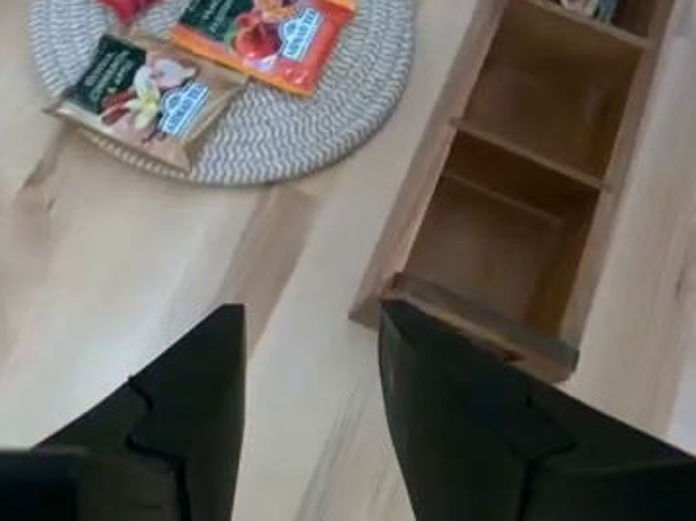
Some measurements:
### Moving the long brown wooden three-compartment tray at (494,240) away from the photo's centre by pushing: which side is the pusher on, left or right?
Left

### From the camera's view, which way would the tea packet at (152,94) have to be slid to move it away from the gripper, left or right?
Left

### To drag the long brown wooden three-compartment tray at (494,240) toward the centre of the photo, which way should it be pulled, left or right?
Left

